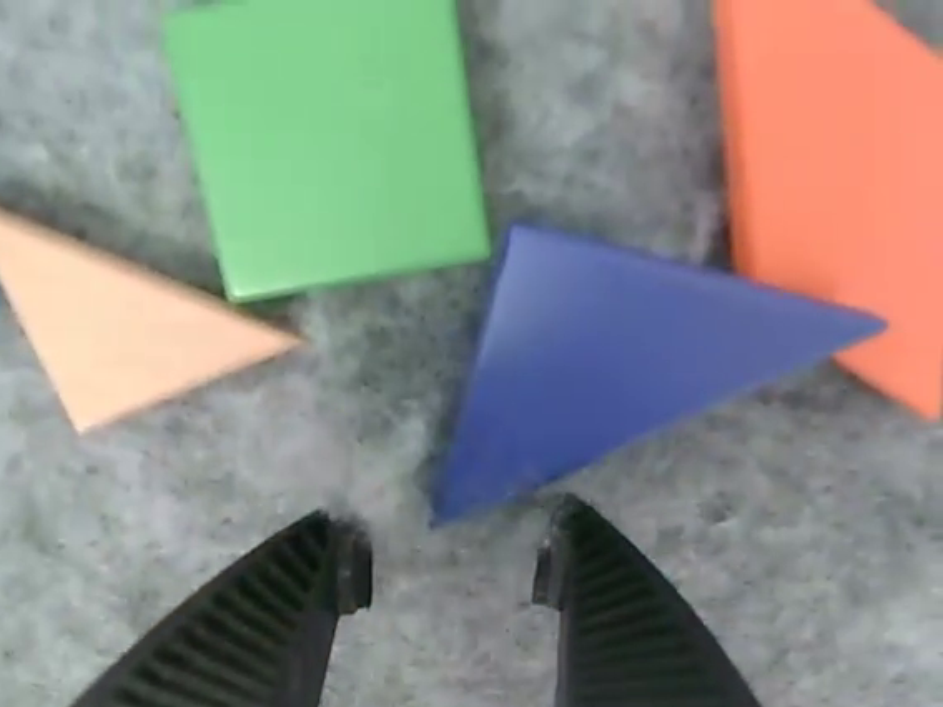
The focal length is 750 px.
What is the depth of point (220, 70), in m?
0.093
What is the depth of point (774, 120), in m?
0.094
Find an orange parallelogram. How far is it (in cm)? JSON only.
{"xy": [830, 87], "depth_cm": 9.2}
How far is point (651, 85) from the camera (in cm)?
10.0
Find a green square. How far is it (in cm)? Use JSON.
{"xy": [328, 120], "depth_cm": 9.4}
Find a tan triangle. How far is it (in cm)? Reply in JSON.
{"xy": [123, 336], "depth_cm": 10.5}
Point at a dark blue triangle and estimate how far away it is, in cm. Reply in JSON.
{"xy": [607, 341], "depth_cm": 10.2}
